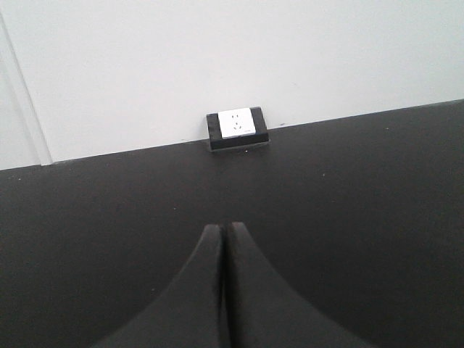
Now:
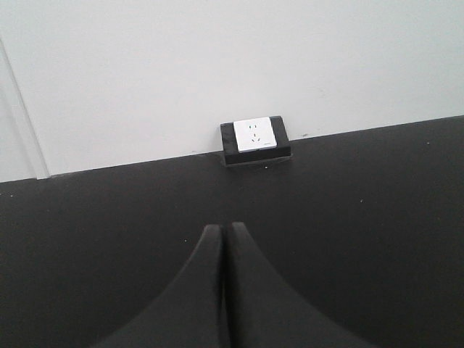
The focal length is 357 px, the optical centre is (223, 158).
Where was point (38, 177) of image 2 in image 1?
[42, 164]
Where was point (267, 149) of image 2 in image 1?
[247, 136]
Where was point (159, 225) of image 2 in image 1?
[153, 197]
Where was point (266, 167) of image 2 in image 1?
[246, 151]
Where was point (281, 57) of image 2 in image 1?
[259, 55]
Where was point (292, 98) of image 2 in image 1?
[270, 91]
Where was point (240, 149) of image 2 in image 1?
[223, 136]
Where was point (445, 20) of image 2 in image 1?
[401, 22]
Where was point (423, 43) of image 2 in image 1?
[383, 42]
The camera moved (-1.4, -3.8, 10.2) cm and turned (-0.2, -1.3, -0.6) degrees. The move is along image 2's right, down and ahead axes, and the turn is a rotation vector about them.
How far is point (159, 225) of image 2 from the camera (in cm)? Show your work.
Same point in image 1: (153, 197)
Lens distortion: small
With the camera's turn undone = (153, 197) rotated by (0.2, 1.3, 0.6) degrees = (161, 195)
Parallax in y = 195 - 225 = -30 px
Pixels from centre = 195 - 158 = 37 px
Depth = (focal length * move down - pixels from centre * move ahead) / parallax = (357 * (-3.8) - 37 * 10.2) / (-30) = (-1356.6 - 377.4) / (-30) = -1734 / (-30) = 57.8 cm
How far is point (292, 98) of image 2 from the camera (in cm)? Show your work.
Same point in image 1: (270, 91)
Lens distortion: small
With the camera's turn undone = (270, 91) rotated by (0.2, 1.3, 0.6) degrees = (279, 90)
Parallax in x = 279 - 292 = -13 px
Pixels from centre = 279 - 223 = 56 px
Depth = (focal length * move right - pixels from centre * move ahead) / parallax = (357 * (-1.4) - 56 * 10.2) / (-13) = (-499.8 - 571.2) / (-13) = -1071 / (-13) = 82.4 cm
